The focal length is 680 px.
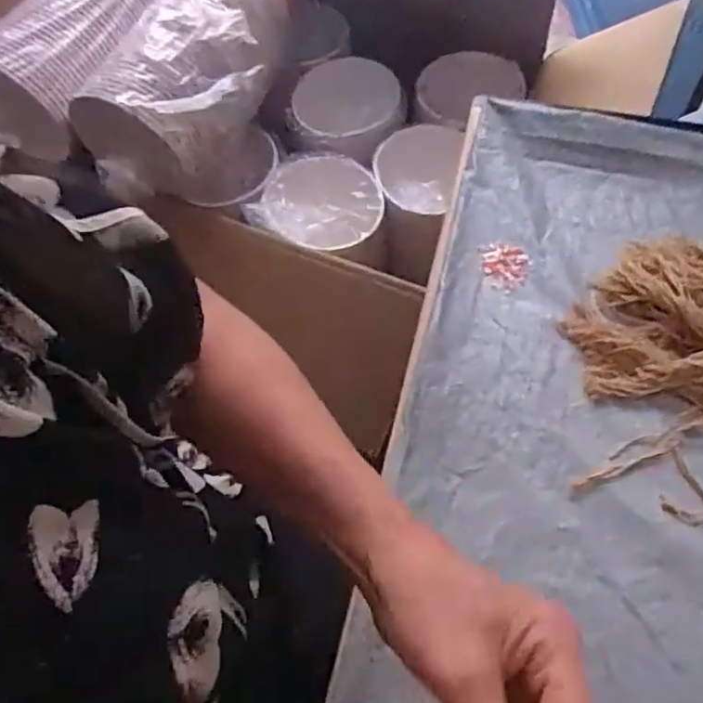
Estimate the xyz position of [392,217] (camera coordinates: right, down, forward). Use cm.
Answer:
(5.5, -18.1, 90.0)

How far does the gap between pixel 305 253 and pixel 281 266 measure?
1.47 inches

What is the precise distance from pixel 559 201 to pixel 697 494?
295 millimetres

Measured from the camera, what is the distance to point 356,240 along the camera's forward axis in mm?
888

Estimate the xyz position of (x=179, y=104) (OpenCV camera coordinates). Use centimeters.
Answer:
(-20.2, -29.2, 78.9)

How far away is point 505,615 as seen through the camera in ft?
1.00

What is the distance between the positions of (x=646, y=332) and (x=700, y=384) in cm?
6.1

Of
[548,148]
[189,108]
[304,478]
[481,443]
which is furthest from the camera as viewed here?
[189,108]

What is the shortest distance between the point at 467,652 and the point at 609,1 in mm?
1664

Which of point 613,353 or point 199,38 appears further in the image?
point 199,38

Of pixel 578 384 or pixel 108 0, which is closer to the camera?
pixel 578 384

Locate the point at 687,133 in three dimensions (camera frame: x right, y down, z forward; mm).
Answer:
(340, -221, 661)

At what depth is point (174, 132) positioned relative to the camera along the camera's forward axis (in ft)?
2.63

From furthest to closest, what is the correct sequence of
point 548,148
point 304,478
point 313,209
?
point 313,209 → point 548,148 → point 304,478

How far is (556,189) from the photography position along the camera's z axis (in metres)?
0.66

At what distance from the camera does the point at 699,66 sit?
1.11m

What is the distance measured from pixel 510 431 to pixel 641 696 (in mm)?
203

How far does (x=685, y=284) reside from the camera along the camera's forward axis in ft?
1.86

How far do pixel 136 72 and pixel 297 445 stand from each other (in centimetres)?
61.6

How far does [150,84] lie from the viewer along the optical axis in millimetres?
787

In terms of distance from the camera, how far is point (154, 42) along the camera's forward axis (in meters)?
0.81

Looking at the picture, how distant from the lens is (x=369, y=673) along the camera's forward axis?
49.9cm
